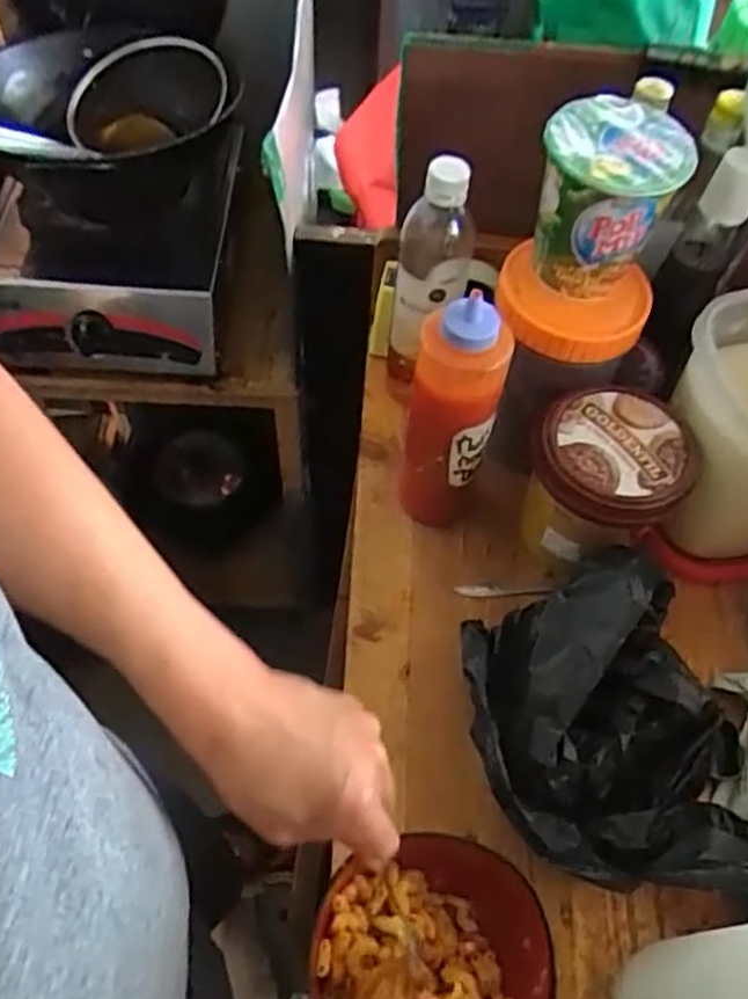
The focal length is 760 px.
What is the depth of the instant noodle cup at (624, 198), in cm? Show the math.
Opposite edges: (592, 95), (592, 294)
Physical size ≈ 14.8 cm
Size in pixels = 294 - 95 = 199 px
Distance from the camera = focal length · physical size / size in pixels = 760 · 14.8 / 199 = 56.5 cm
